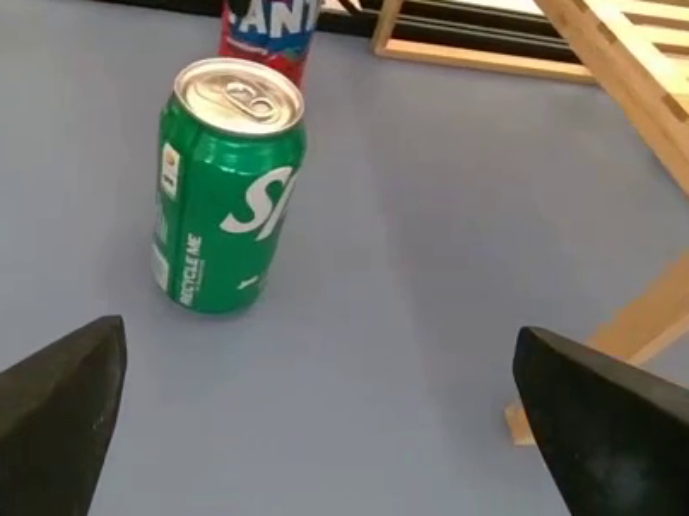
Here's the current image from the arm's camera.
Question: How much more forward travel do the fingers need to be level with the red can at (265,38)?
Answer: about 12.2 inches

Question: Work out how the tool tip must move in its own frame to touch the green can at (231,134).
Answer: 1.1 inches to the left; 0.9 inches up; 5.0 inches forward

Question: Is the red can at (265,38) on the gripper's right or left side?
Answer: left

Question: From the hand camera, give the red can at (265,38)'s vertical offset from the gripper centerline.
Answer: 2.4 inches up

